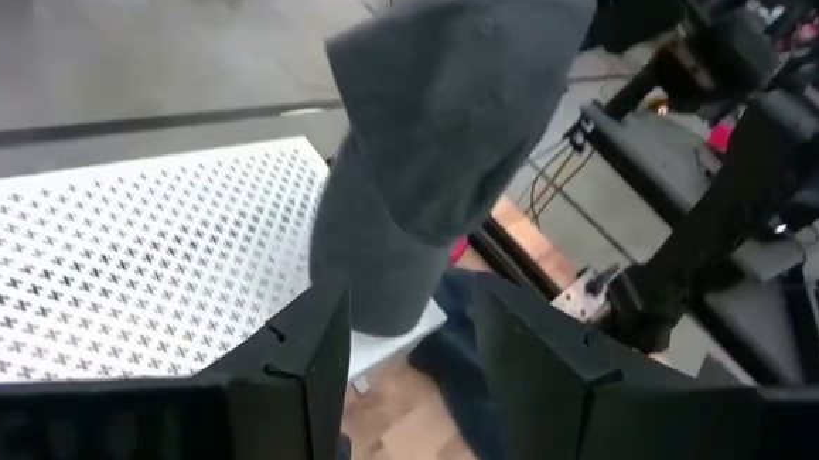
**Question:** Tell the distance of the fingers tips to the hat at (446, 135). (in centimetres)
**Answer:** Distance is 13.1 centimetres.

